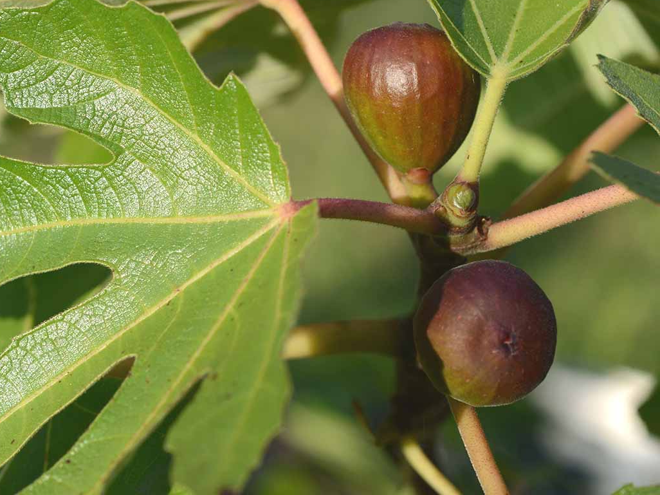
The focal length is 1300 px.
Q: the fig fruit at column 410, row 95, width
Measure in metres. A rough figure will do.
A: 0.04 metres
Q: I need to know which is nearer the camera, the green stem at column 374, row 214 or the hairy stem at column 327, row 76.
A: the green stem
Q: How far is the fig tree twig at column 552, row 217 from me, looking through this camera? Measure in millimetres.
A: 353 millimetres
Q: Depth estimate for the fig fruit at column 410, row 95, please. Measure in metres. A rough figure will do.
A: 0.37 metres
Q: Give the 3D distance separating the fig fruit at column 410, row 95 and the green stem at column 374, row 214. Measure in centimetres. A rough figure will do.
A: 4 centimetres
